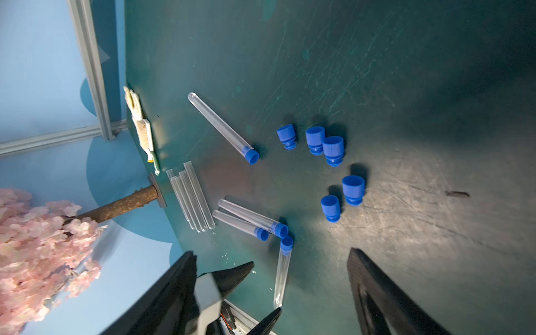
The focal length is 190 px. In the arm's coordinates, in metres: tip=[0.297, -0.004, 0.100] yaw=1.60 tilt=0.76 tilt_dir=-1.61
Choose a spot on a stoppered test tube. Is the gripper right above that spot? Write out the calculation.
Stoppered test tube: at (243, 147)
Spot straight below the gripper: (340, 193)
Gap right in the image ≈ -0.128 m
Gap up in the image ≈ 0.000 m
Image right, in the arm's axes = (cos(yaw), sin(yaw)) = (cos(1.60), sin(1.60)) = (-0.029, 1.000)
Image up, in the arm's axes = (-sin(yaw), cos(yaw)) = (-1.000, -0.029)
Move = gap right × image right + gap up × image up = -0.128 × (-0.029, 1.000) + 0.000 × (-1.000, -0.029) = (0.004, -0.128) m
Target = tip + move = (0.297, -0.004) + (0.004, -0.128) = (0.301, -0.132) m
Length of the move = √(0.004² + (-0.128)²) = 0.128 m
Lined up (within 0.02 m)? 0.128 ≥ 0.02, so no
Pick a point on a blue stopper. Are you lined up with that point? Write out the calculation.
Blue stopper: at (330, 204)
Spot straight below the gripper: (340, 193)
Gap right in the image ≈ -0.007 m
Gap up in the image ≈ -0.016 m
Image right, in the arm's axes = (cos(yaw), sin(yaw)) = (cos(1.60), sin(1.60)) = (-0.029, 1.000)
Image up, in the arm's axes = (-sin(yaw), cos(yaw)) = (-1.000, -0.029)
Move = gap right × image right + gap up × image up = -0.007 × (-0.029, 1.000) + (-0.016) × (-1.000, -0.029) = (0.016, -0.007) m
Target = tip + move = (0.297, -0.004) + (0.016, -0.007) = (0.313, -0.011) m
Length of the move = √(0.016² + (-0.007)²) = 0.017 m
Lined up (within 0.02 m)? 0.017 < 0.02, so yes
